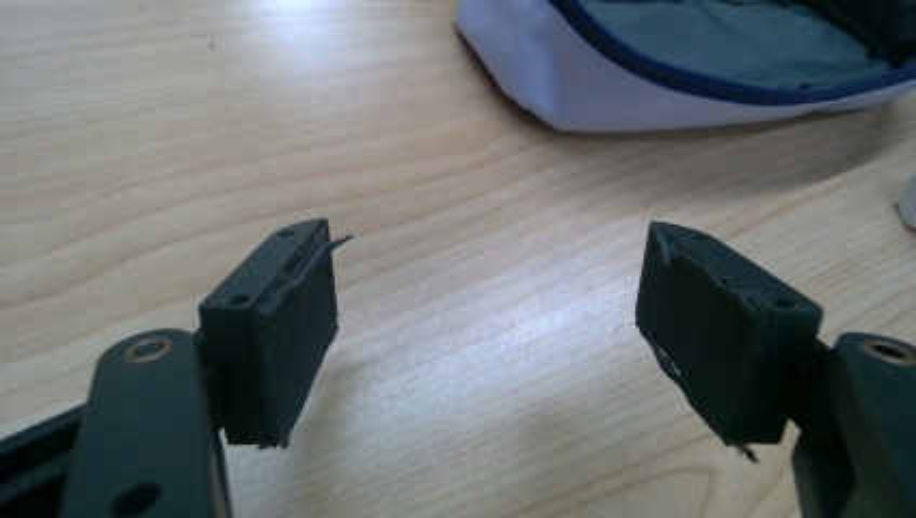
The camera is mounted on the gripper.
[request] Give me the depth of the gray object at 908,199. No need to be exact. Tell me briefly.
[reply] From the viewpoint of this photo, the gray object at 908,199 is 18 cm away.
